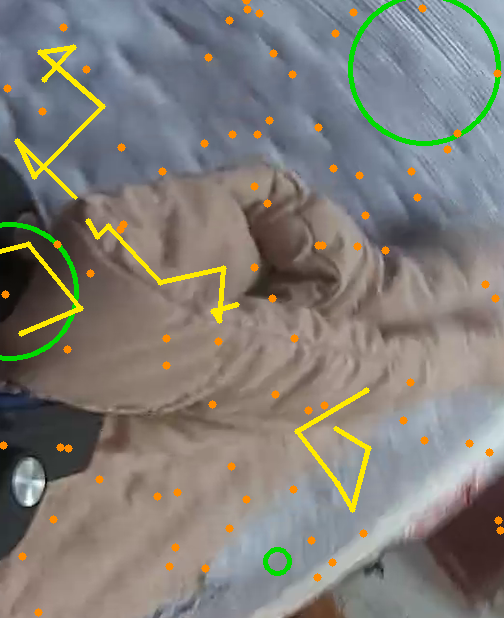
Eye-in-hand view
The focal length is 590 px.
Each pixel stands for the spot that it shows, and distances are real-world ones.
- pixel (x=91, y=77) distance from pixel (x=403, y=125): 117 millimeters
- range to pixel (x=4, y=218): 78 millimeters
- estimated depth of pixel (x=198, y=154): 175 millimeters
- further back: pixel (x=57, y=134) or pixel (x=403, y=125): pixel (x=403, y=125)
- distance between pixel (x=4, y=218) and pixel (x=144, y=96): 87 millimeters
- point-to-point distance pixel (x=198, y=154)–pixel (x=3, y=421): 116 millimeters
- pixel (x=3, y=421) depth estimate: 80 millimeters
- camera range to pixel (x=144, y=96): 152 millimeters
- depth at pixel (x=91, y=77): 141 millimeters
